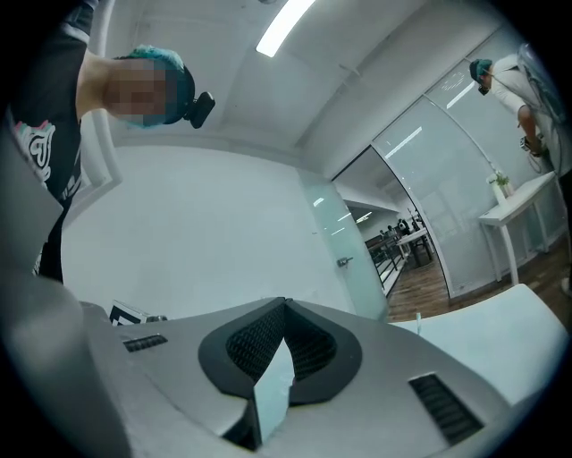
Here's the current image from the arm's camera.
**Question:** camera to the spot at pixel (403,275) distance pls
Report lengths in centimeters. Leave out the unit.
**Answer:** 249.5

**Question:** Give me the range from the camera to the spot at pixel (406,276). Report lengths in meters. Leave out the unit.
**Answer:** 2.307

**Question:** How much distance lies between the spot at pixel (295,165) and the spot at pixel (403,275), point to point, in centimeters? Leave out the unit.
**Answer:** 344.1

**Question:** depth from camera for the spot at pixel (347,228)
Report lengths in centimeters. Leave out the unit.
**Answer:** 171.3

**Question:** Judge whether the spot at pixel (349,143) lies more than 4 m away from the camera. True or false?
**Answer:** False

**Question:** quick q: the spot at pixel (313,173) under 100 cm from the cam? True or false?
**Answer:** False

